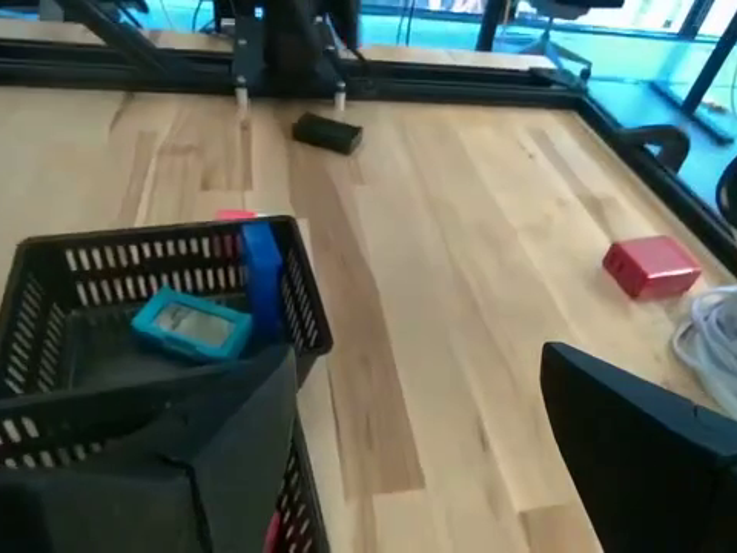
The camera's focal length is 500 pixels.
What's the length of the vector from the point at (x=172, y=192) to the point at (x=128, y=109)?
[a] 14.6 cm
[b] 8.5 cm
a
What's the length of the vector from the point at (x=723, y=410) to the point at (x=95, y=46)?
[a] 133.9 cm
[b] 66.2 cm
b
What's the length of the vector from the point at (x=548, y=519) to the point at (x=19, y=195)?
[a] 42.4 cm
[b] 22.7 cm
a
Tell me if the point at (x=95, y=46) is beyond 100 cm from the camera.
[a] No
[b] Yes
a
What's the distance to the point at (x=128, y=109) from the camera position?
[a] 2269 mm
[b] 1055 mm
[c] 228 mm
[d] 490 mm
d
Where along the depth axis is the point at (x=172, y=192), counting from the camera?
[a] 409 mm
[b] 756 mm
a
